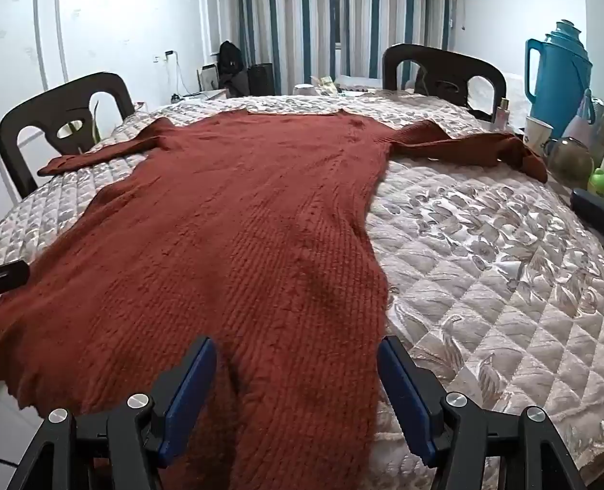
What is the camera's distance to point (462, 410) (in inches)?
2.53

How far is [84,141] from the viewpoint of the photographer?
20.88 inches

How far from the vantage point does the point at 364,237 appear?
20.1cm

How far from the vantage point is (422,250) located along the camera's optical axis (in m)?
0.212

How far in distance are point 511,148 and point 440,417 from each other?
430 millimetres

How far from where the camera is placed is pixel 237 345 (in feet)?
0.423

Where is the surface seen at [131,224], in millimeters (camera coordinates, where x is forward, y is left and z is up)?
(234, 152, 21)

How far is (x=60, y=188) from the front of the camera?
0.359m

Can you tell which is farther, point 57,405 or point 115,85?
point 115,85

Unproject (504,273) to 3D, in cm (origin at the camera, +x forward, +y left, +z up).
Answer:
(19.1, -15.8, -1.9)

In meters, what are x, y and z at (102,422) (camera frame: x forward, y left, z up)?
(0.057, 0.056, -0.048)

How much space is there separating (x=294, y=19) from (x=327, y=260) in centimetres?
450.7

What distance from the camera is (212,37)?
3026mm

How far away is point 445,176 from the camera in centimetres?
32.3

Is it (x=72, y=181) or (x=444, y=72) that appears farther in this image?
(x=444, y=72)

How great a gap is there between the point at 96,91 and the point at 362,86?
11.340ft

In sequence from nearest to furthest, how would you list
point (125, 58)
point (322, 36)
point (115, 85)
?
point (115, 85), point (125, 58), point (322, 36)

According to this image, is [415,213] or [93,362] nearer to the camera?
[93,362]

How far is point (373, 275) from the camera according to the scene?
0.170 metres

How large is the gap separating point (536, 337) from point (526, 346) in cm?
1.4

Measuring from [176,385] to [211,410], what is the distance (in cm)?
5.0

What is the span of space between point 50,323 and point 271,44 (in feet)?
15.006

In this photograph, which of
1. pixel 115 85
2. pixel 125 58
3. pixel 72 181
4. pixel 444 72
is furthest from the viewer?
pixel 125 58
